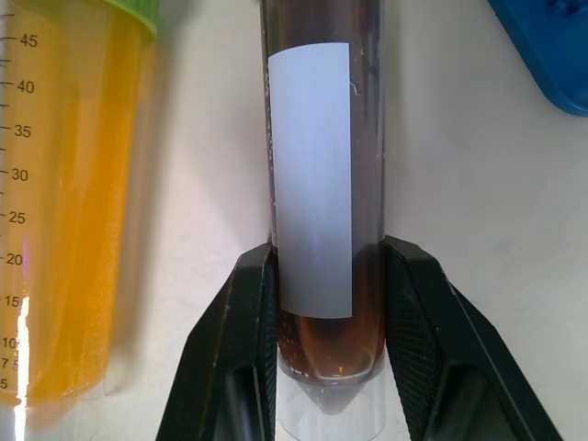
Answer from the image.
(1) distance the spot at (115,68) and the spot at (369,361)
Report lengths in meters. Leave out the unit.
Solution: 0.094
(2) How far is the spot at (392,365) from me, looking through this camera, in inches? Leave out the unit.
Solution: 3.3
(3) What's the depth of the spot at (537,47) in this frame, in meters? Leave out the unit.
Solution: 0.101
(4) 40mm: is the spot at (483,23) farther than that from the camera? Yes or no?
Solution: Yes.
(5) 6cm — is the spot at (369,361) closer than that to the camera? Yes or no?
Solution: No.
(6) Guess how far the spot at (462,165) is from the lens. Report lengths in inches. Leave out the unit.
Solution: 4.2
